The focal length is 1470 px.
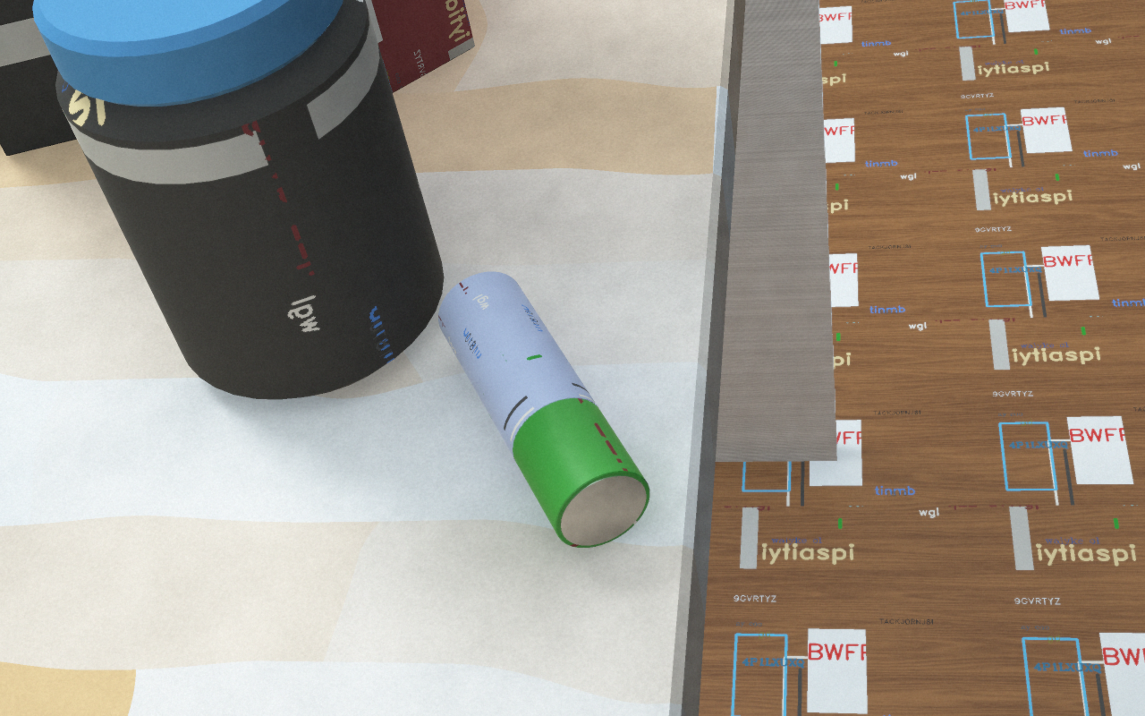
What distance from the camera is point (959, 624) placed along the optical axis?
132.5 cm

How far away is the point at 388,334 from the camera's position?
1.106ft

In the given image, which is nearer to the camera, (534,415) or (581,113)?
(534,415)

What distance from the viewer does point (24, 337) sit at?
37.8cm

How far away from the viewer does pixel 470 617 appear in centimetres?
29.5

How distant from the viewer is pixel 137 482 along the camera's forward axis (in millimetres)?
336

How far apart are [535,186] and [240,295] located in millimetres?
101

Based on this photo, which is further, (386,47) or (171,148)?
(386,47)

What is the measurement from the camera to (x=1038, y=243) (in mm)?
1649

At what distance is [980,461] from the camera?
1.449 metres

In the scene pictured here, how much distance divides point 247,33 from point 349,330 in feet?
0.251

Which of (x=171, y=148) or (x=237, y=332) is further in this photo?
(x=237, y=332)

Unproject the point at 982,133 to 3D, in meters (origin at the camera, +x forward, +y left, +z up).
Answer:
(1.797, -0.502, 0.274)

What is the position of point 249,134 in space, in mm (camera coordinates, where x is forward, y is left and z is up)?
(288, 63, 44)

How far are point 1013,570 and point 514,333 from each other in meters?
1.135

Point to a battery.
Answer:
[543, 412]

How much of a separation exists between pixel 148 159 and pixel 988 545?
120.7 cm

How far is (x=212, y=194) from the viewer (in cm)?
29.5
